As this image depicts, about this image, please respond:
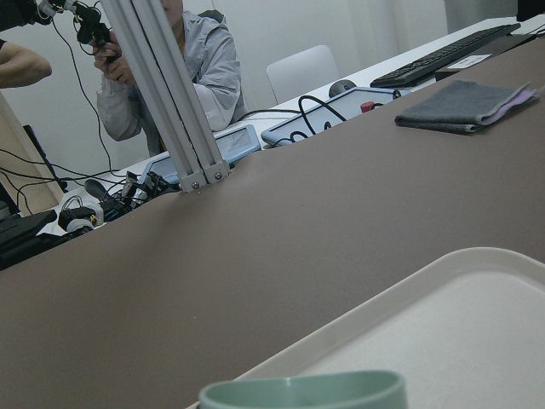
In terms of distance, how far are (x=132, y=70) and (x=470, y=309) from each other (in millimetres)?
424

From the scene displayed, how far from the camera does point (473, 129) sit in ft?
1.44

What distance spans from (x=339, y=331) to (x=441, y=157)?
25.5 cm

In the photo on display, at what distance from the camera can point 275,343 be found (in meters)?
0.26

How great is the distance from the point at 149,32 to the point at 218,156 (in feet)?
0.55

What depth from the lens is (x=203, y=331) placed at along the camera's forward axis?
11.60 inches

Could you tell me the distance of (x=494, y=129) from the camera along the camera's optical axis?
0.43 meters

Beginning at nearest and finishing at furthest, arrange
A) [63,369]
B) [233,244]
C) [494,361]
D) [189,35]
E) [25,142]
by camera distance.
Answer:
[494,361], [63,369], [233,244], [25,142], [189,35]

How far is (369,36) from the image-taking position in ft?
8.08

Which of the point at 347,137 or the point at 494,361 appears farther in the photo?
the point at 347,137

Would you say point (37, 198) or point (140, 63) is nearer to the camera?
point (140, 63)

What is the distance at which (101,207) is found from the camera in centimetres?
74.0

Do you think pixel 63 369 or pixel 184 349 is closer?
pixel 184 349

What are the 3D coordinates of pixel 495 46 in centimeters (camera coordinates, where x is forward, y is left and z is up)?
(84.4, -47.5, 34.3)

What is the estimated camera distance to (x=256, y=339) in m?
0.27

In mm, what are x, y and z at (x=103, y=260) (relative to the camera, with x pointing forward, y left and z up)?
(449, 192, -61)

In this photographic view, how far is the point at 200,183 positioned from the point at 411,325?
36.5 cm

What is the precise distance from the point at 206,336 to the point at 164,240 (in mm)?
181

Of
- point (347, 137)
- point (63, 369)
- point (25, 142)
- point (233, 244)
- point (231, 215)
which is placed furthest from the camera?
point (25, 142)

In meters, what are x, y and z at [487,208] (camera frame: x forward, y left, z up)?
(0.316, -0.171, -0.001)

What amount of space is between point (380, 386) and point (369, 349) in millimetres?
28

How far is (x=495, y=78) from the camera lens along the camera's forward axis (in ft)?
1.85

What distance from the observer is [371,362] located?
224 millimetres
